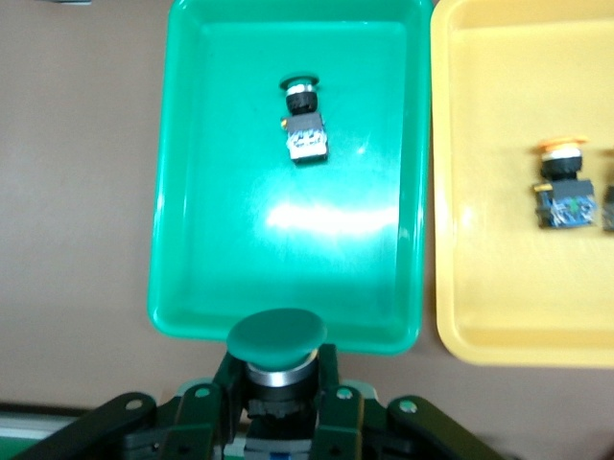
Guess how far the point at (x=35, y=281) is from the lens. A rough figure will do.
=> Roughly 39 centimeters.
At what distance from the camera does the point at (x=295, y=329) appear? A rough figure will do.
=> It's roughly 15 centimeters from the lens.
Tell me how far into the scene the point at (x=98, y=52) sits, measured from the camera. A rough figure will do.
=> Depth: 39 centimeters.
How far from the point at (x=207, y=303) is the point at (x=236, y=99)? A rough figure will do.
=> That's roughly 21 centimeters.
